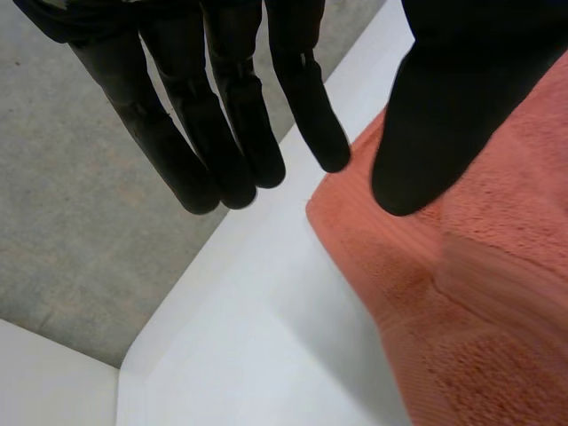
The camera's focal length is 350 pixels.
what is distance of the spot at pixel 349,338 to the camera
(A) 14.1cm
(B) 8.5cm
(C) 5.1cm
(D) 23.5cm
D
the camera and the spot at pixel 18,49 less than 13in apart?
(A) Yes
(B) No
B
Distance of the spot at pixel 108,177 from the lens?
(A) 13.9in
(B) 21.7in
B
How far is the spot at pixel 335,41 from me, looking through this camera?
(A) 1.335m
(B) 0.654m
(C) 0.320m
B
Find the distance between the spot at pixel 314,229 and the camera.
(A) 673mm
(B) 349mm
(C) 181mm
B
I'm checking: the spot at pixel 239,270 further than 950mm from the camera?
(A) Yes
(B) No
B
